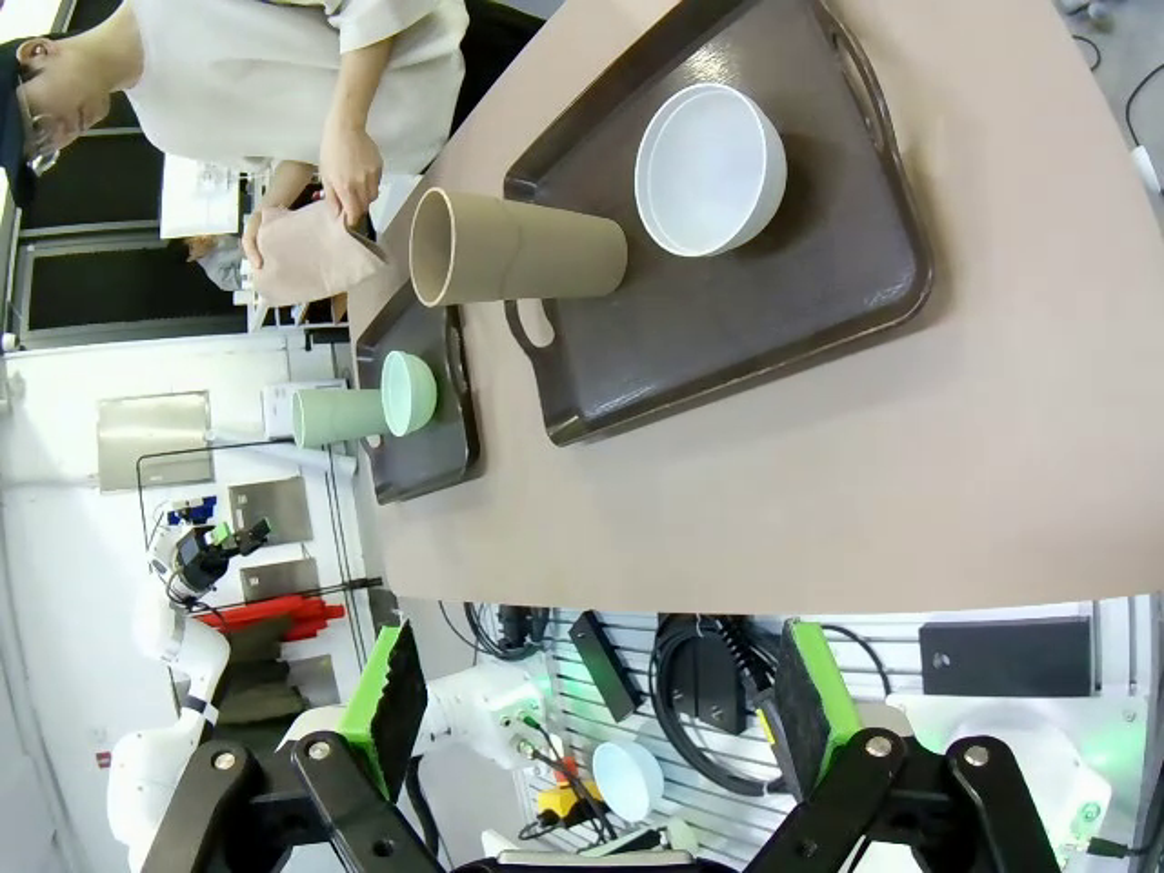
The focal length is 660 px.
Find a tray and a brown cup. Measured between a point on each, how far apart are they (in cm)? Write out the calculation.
Tray: pixel (697, 328), depth ≈ 47.7 cm
Brown cup: pixel (479, 250), depth ≈ 43.6 cm
Gap across the image ≈ 16.3 cm
Depth gap = 47.7 - 43.6 = 4.1 cm
Distance = √(gap across the image² + depth gap²) = √(16.3² + 4.1²) = 16.8 cm
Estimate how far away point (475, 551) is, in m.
0.838
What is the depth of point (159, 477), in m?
3.346
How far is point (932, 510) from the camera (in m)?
0.343
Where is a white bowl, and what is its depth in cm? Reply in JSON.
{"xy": [710, 164], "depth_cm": 42.7}
